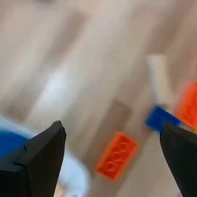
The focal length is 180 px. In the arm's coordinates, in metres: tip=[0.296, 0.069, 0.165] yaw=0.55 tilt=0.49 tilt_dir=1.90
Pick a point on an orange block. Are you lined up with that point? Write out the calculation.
Orange block: at (117, 155)
Where the gripper would land: (90, 126)
Error right in the image ≈ 0.036 m
Error up in the image ≈ -0.040 m
Image right, in the arm's axes = (cos(yaw), sin(yaw)) = (cos(0.55), sin(0.55)) = (0.853, 0.523)
Image up, in the arm's axes = (-sin(yaw), cos(yaw)) = (-0.523, 0.853)
Move = error right * image right + error up * image up = 0.036 * (0.853, 0.523) + (-0.040) * (-0.523, 0.853) = (0.052, -0.015) m
New position = tip + move = (0.296, 0.069) + (0.052, -0.015) = (0.348, 0.054) m
Distance to move = sqrt(0.052^2 + (-0.015)^2) = 0.054 m
Lined up (within 0.02 m)? 0.054 >= 0.02, so no
